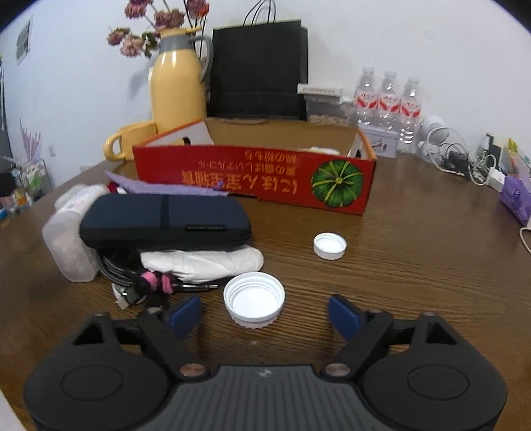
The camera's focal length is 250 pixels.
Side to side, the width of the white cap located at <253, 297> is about 39 mm.
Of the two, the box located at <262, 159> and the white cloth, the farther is the box.
